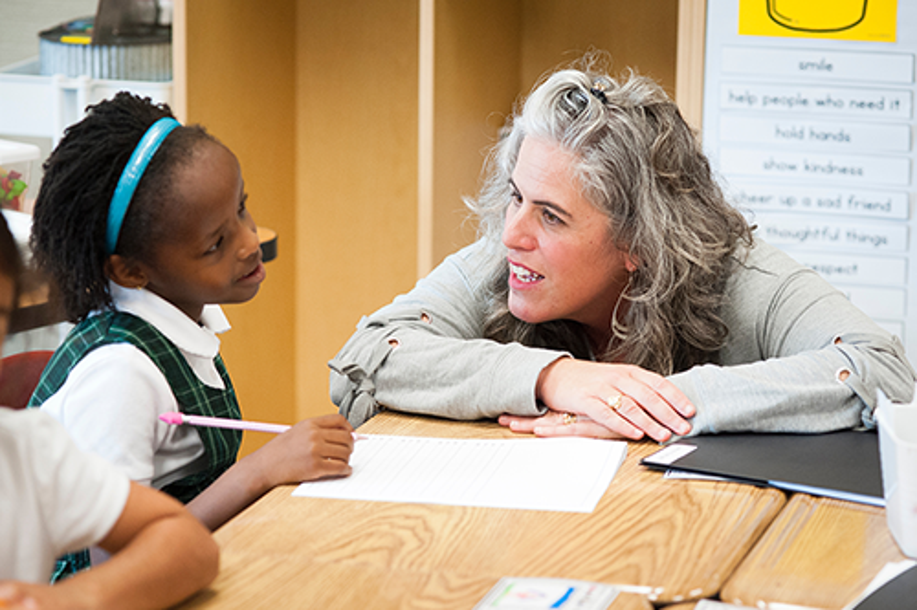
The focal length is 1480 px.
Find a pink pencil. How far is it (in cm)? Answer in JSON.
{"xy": [230, 424], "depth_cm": 117.9}
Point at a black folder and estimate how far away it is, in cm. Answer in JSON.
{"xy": [785, 462], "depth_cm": 120.3}
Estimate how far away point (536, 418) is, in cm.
132.1
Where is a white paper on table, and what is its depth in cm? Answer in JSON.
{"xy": [477, 471], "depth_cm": 118.5}
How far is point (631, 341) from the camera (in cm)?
150.5
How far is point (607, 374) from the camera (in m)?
1.31
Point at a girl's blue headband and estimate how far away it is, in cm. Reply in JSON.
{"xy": [134, 178], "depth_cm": 124.8}
